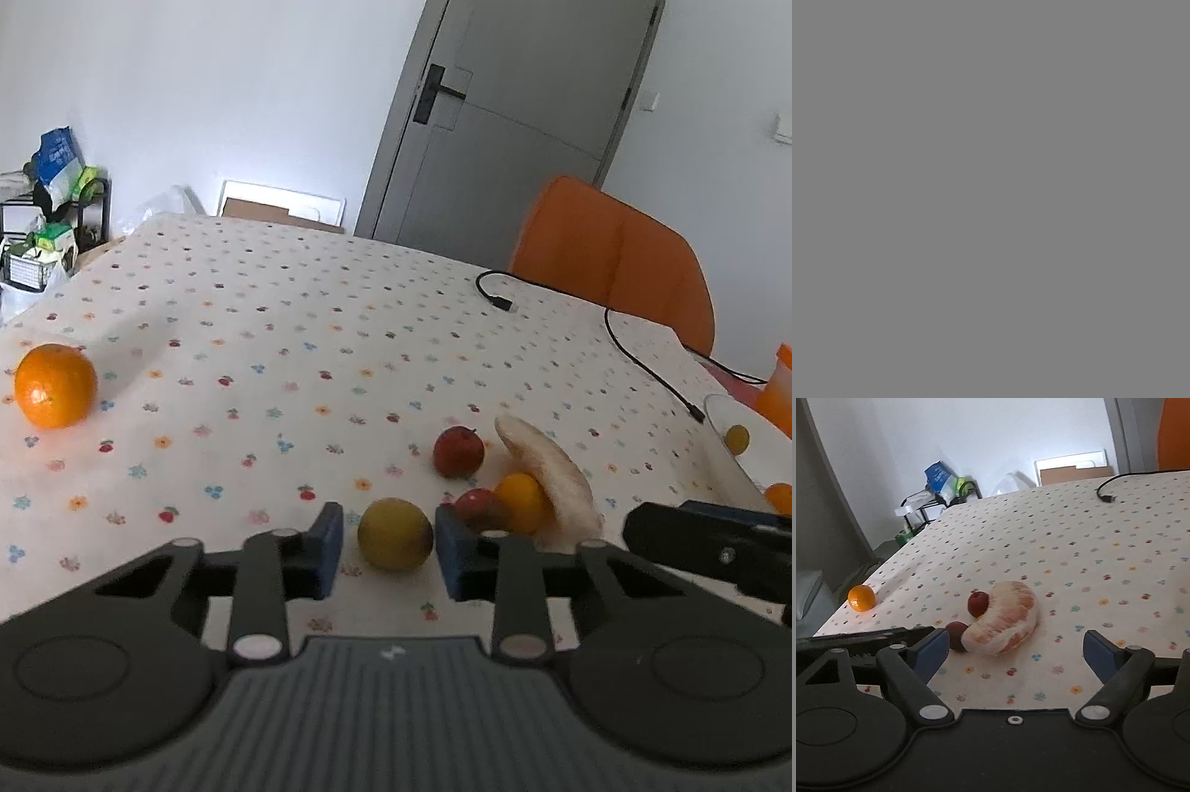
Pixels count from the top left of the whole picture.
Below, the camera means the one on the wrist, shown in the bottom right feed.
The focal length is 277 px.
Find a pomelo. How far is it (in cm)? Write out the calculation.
Pixel: (1003, 619)
Edge pixels: (986, 611), (1028, 637)
Size in pixels = sqrt((1028 - 986)^2 + (637 - 611)^2) = 49 px
Real size ≈ 3.9 cm
Distance = focal length * real size / size in pixels = 277 * 3.9 / 49 = 22.0 cm
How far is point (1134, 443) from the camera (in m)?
1.388
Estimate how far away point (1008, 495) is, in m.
0.555
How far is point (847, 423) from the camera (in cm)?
192.8
